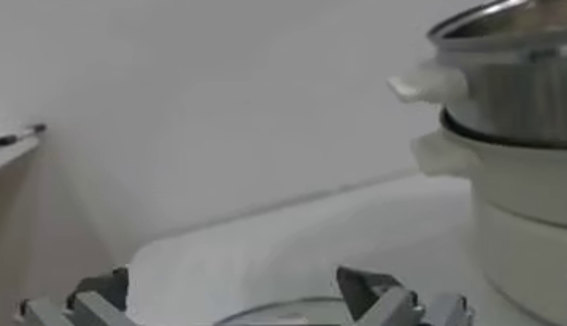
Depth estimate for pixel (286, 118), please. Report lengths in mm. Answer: It's about 747 millimeters away.
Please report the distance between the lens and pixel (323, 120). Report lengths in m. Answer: That's 0.75 meters.
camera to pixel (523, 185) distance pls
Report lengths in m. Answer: 0.37 meters or so.
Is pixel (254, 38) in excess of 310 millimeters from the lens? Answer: Yes
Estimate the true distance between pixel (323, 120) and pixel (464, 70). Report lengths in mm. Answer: 373 millimeters or so.
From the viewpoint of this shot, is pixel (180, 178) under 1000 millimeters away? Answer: Yes
